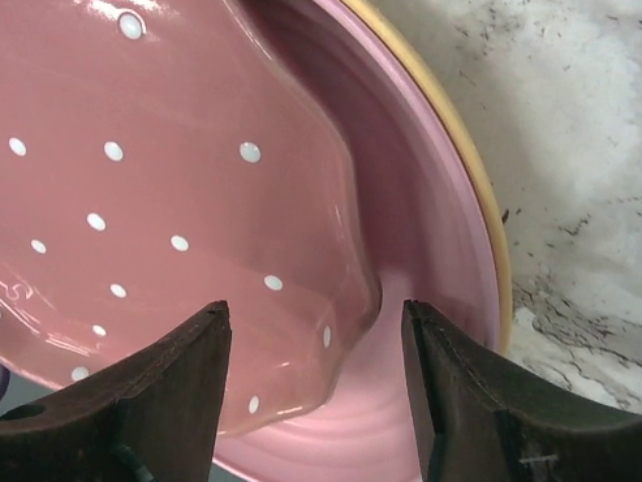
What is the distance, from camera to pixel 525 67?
0.122 m

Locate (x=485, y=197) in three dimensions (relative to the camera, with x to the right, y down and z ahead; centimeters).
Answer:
(3.6, -1.0, 11.2)

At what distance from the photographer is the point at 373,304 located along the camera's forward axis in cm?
15.2

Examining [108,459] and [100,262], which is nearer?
[108,459]

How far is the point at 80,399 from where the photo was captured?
0.083 meters

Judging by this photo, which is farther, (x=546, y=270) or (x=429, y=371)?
(x=546, y=270)

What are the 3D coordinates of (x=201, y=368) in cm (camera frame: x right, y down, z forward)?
(-2.8, 2.9, 11.8)

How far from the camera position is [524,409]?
71 mm

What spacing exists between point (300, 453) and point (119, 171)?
0.420ft

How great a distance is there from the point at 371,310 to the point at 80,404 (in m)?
0.090

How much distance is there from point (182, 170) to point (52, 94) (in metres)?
0.044

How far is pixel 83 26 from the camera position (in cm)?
13.7

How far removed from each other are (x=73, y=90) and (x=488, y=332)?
0.439 feet

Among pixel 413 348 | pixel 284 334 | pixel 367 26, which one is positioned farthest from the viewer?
pixel 284 334

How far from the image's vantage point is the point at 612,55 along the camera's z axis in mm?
111

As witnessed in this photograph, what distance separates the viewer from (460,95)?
5.28 inches

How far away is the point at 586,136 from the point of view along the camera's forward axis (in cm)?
12.1

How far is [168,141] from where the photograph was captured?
0.485 feet

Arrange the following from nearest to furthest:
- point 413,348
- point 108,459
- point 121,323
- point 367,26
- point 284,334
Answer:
1. point 108,459
2. point 367,26
3. point 413,348
4. point 284,334
5. point 121,323

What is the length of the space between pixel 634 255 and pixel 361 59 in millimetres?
87

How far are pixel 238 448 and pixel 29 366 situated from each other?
0.096m

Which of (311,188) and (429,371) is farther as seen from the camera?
(311,188)

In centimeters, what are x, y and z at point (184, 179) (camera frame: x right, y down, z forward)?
(-4.1, -1.8, 15.4)
